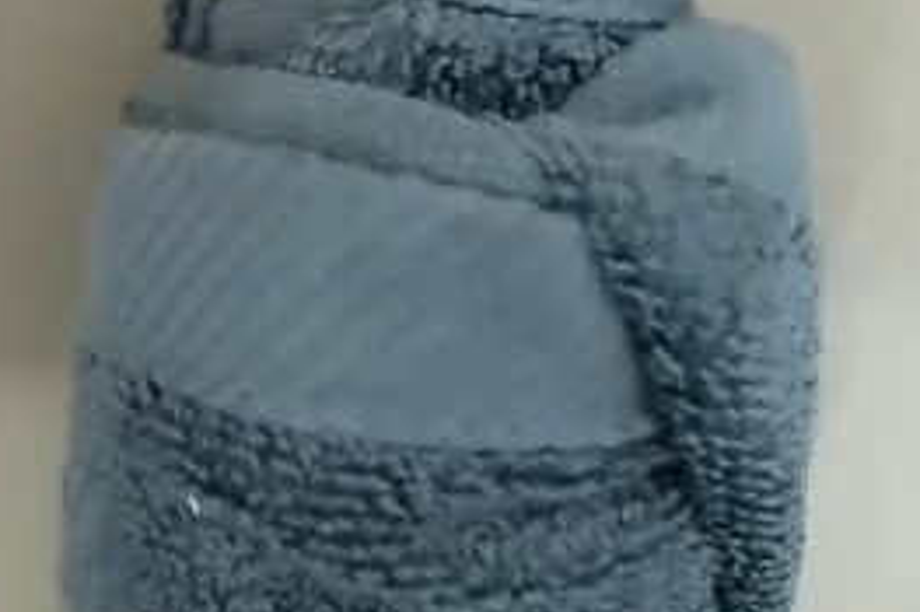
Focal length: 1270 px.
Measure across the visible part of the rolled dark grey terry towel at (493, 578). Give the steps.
Physical span: about 7.6 cm
Edge pixels: (64, 578), (795, 578)
Apparent span = 795 - 64 = 731 px
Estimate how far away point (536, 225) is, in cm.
10.3
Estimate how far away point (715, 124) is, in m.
0.108
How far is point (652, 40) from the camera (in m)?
0.111
